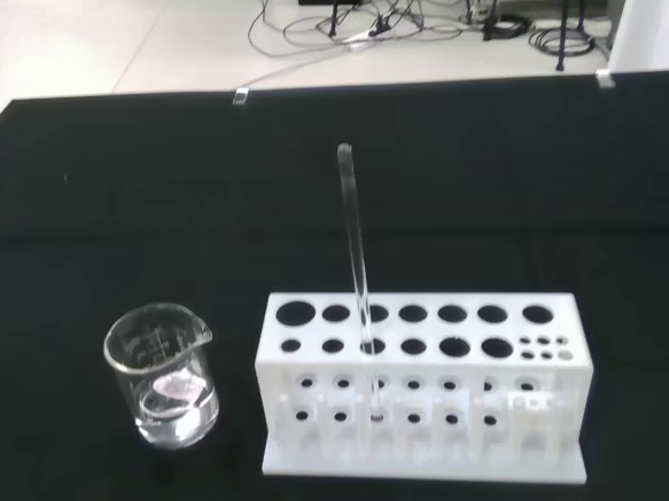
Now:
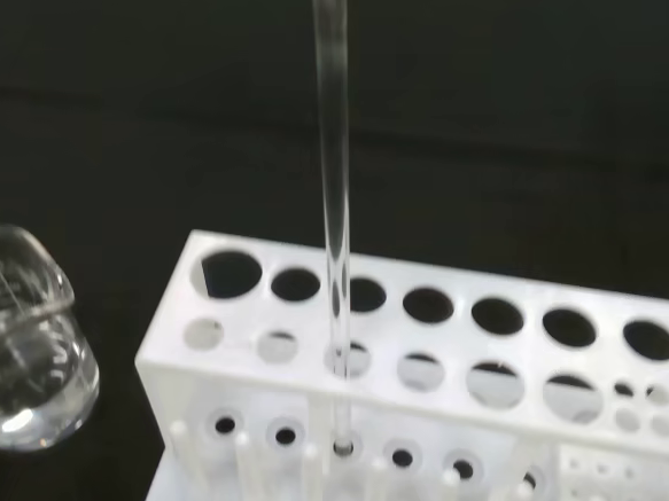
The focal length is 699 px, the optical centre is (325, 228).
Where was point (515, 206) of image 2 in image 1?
[466, 266]
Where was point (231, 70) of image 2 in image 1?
[261, 204]
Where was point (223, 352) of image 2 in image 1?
[302, 351]
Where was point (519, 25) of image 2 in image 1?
[454, 150]
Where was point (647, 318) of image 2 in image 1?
[535, 303]
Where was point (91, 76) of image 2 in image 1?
[166, 221]
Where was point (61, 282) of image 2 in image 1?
[203, 329]
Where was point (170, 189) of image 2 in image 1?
[236, 285]
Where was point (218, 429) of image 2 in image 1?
[297, 419]
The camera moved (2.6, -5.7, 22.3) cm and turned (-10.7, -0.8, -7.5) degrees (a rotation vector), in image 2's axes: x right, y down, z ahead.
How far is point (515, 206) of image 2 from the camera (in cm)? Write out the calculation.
Match in image 1: (466, 266)
Lens distortion: small
Without the rotation = (466, 266) rotated by (10.7, 0.8, 7.5) degrees = (479, 154)
Parallax in y = 154 - 206 = -52 px
Pixels from centre = 154 - 228 = -74 px
Depth = (focal length * move down - pixels from centre * move ahead) / parallax = (699 * (-5.7) - (-74) * 22.3) / (-52) = (-3984.3 - (-1650.2)) / (-52) = -2334.1 / (-52) = 44.9 cm
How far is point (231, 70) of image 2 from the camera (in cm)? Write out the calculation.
Match in image 1: (261, 204)
Lens distortion: small
Without the rotation = (261, 204) rotated by (10.7, 0.8, 7.5) degrees = (282, 64)
Parallax in x = 282 - 231 = 51 px
Pixels from centre = 282 - 325 = -43 px
Depth = (focal length * move right - pixels from centre * move ahead) / parallax = (699 * 2.6 - (-43) * 22.3) / 51 = (1817.4 - (-958.9)) / 51 = 2776.3 / 51 = 54.4 cm
